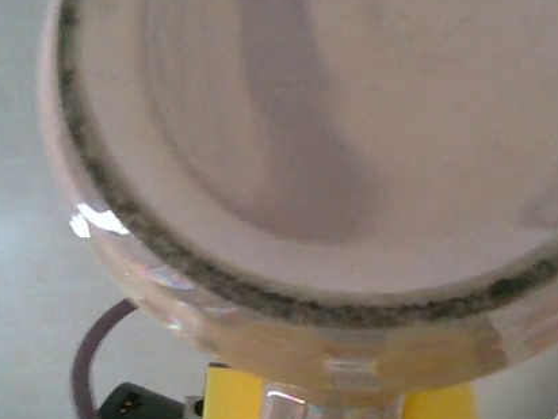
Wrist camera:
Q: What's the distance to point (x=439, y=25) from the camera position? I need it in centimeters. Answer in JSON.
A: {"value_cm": 6.2}
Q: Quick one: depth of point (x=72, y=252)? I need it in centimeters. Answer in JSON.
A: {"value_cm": 64.3}
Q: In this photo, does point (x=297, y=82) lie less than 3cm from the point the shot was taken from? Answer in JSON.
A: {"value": false}
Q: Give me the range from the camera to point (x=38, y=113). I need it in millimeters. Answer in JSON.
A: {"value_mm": 635}
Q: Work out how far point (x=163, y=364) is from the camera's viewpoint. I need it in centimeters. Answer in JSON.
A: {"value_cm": 64.8}
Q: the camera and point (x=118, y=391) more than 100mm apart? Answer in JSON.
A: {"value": true}
